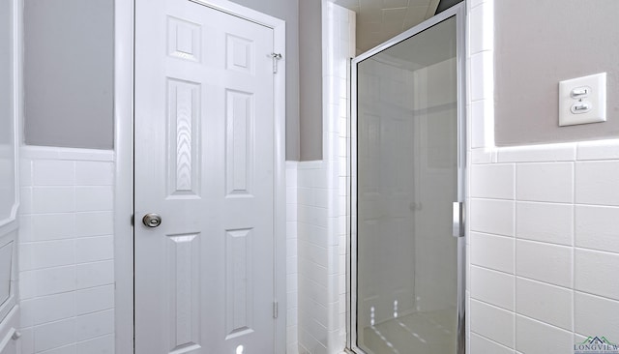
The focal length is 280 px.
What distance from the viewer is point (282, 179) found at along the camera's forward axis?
158 centimetres

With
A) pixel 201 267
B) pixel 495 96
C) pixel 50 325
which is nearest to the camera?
pixel 495 96

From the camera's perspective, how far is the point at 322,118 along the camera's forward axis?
1.50 metres

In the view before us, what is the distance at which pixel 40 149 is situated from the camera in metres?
1.03

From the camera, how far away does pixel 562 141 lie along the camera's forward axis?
0.70 meters

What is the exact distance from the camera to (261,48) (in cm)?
153

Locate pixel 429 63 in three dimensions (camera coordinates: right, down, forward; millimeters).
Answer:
(498, -470, 1170)

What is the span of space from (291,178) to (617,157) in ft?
4.23

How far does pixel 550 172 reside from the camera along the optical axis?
2.35 feet

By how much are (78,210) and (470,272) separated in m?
1.42

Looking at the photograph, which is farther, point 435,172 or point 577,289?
point 435,172

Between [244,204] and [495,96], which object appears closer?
[495,96]

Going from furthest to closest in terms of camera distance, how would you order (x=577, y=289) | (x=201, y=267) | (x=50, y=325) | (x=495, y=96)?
(x=201, y=267) > (x=50, y=325) > (x=495, y=96) > (x=577, y=289)

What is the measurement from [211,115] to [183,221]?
52 centimetres

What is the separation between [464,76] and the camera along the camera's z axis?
1.03 metres

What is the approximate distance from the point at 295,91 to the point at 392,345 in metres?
1.43

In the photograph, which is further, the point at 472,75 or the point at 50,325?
the point at 50,325

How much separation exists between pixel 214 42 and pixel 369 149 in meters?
0.94

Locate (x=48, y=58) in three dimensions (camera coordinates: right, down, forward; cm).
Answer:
(-97, -44, 106)

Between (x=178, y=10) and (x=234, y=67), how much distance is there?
0.34m

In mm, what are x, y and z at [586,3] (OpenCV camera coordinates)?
(651, -408, 665)

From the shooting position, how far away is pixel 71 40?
1.09m

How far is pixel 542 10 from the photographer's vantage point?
0.74m
